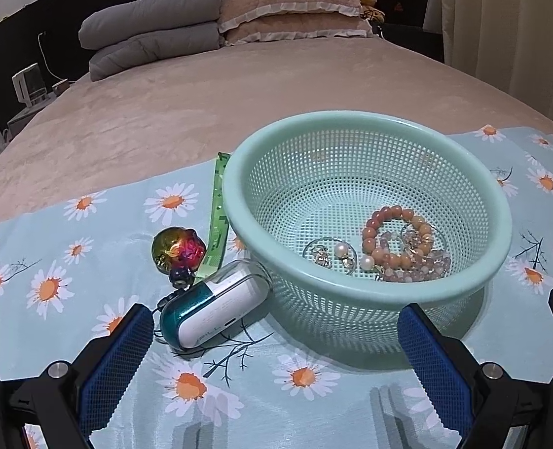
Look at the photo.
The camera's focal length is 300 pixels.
- How much further from the lens than the beige bed located at 226,98 is the white appliance located at 28,86? (in cm)
= 52.9
- Range to the iridescent skull charm located at 179,251? (in cm)
= 23.3
- Do you think the small plush toy located at 371,7 or the daisy-print cloth located at 275,418 is closer to the camera?
= daisy-print cloth
- Estimate how far from the lens the spot at pixel 499,176 is. (in cm)
= 30.2
- what is distance of the spot at pixel 241,152 to the camera
(in cm)
= 22.0
- Please tell me the depth of the spot at pixel 239,6 as seen from the camera. (in cm)
= 106.2
